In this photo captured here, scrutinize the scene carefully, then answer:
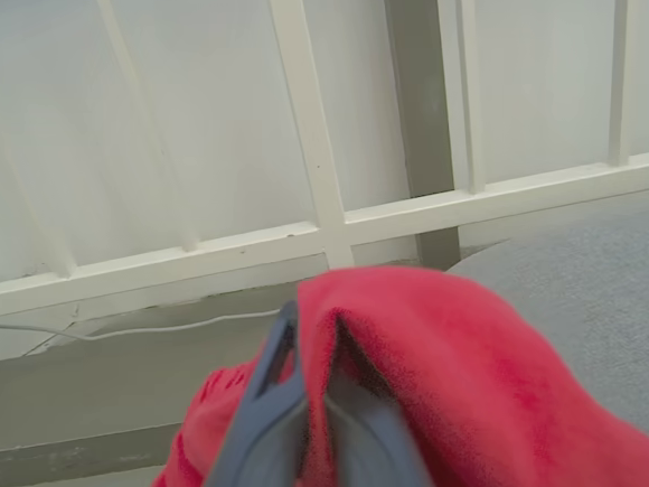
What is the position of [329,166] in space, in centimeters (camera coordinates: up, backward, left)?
(10.0, -72.1, -0.7)

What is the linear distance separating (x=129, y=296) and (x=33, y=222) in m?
0.352

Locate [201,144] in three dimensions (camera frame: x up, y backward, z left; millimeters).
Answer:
(171, -954, 213)

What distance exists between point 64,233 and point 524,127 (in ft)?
2.790

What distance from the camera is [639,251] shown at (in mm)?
396

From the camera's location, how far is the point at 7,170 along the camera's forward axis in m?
0.699

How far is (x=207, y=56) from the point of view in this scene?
2.929 ft

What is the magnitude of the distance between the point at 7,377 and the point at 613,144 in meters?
1.015

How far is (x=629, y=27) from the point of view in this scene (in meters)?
0.662

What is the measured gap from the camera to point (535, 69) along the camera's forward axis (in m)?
0.908

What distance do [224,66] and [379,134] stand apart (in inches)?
11.20

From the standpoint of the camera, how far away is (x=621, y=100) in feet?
2.284

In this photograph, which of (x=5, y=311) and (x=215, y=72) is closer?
(x=5, y=311)

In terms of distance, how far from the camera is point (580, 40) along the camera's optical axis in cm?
88.8

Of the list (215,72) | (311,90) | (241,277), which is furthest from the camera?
(241,277)

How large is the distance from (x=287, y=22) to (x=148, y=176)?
1.474ft

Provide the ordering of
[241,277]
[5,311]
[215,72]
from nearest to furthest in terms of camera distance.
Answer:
1. [5,311]
2. [215,72]
3. [241,277]

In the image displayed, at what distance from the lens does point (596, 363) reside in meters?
0.320

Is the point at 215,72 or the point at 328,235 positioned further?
the point at 215,72

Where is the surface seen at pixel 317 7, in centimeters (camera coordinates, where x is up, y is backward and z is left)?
(36.7, -86.7, 1.1)

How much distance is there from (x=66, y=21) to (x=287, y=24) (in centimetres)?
43.7

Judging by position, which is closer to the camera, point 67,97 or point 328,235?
point 328,235

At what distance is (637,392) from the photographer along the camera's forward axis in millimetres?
292
